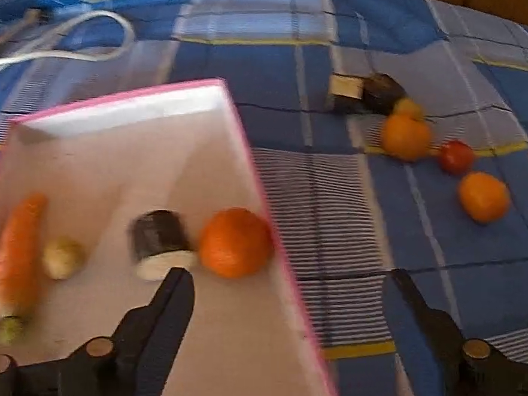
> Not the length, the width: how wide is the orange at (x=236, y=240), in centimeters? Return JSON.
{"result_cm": 4.1}
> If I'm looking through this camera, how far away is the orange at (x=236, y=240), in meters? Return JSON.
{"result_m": 0.190}
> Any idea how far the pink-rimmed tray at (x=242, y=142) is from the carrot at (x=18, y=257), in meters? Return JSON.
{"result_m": 0.164}
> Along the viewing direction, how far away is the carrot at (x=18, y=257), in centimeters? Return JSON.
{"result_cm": 17.4}
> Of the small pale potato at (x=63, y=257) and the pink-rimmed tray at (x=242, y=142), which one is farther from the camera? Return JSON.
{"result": "pink-rimmed tray"}
